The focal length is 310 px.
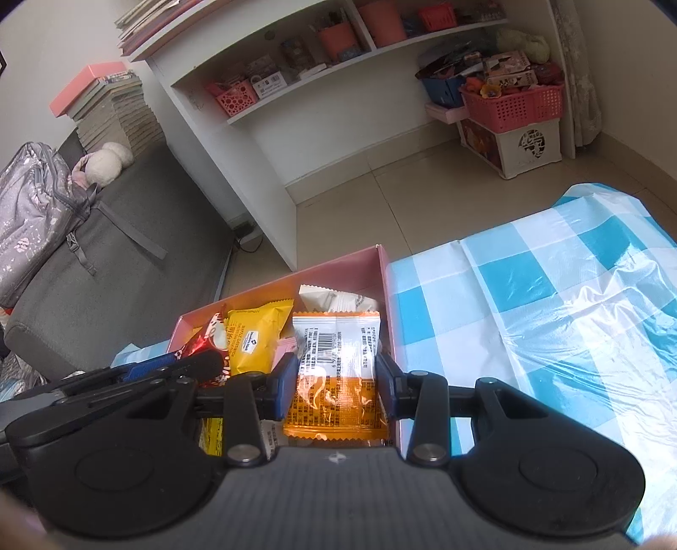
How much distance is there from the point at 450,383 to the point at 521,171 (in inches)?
34.37

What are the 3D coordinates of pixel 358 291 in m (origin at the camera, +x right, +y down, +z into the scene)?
(0.022, 0.004, 0.303)

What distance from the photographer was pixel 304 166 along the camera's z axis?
3.759 ft

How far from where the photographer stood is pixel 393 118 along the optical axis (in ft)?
3.41

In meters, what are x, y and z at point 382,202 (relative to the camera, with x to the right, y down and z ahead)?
(0.153, -0.280, 0.999)

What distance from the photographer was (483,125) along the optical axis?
771 millimetres

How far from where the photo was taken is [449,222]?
2.646 ft

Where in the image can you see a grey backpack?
(31, 212)

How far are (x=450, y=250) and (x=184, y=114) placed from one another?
65.9cm

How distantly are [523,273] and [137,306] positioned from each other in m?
0.72

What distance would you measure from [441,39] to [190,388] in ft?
3.93

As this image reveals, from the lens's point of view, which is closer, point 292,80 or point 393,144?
point 292,80

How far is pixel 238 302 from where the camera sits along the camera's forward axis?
1.056 ft

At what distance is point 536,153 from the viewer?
749 millimetres

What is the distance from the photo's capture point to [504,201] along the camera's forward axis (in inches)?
30.12

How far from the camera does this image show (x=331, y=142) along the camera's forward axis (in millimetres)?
1091

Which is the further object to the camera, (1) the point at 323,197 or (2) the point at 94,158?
(1) the point at 323,197

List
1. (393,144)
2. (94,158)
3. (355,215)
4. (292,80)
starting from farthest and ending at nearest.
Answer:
1. (393,144)
2. (355,215)
3. (292,80)
4. (94,158)

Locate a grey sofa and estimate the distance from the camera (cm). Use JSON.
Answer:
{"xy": [139, 253], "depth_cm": 66.6}

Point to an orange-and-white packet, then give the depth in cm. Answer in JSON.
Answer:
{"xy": [336, 372], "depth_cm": 13.9}
